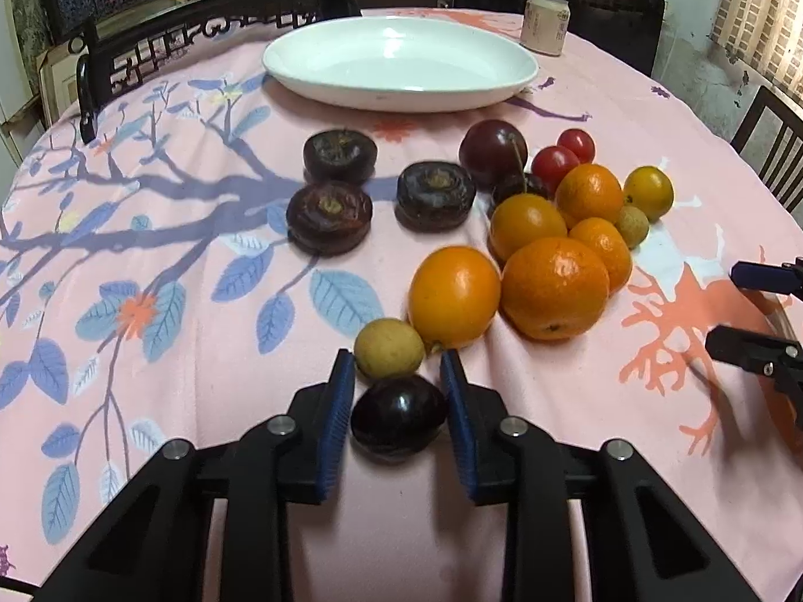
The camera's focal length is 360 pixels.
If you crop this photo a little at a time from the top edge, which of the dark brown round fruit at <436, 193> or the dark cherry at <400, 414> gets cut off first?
the dark brown round fruit
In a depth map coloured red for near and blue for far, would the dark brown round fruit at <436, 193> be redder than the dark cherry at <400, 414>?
no
